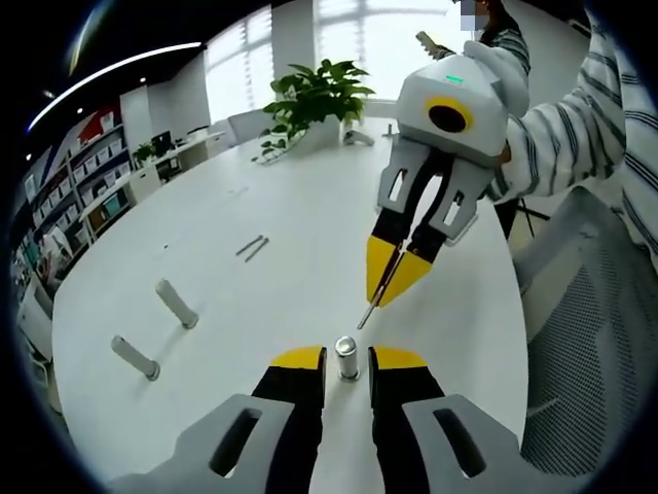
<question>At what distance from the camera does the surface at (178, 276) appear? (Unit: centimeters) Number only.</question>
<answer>26.3</answer>
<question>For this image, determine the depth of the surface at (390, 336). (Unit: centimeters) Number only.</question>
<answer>19.3</answer>
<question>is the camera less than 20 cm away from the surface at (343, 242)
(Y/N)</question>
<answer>N</answer>
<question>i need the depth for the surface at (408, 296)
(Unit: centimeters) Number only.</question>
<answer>22.7</answer>
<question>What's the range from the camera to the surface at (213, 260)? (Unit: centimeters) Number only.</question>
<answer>28.6</answer>
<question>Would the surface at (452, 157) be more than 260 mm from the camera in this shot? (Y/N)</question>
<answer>N</answer>
